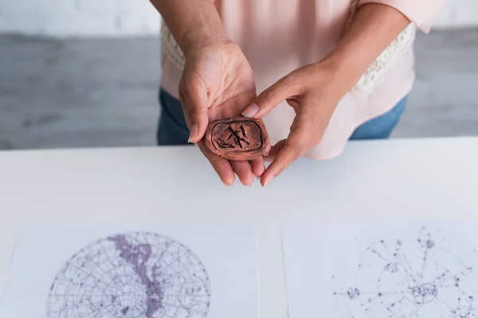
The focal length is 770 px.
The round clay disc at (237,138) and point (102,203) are 19.3cm apart.
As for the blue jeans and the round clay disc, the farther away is the blue jeans.
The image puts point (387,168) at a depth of 99.5cm.
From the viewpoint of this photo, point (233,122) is 92.8cm away.
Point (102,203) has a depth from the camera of 96.3cm.
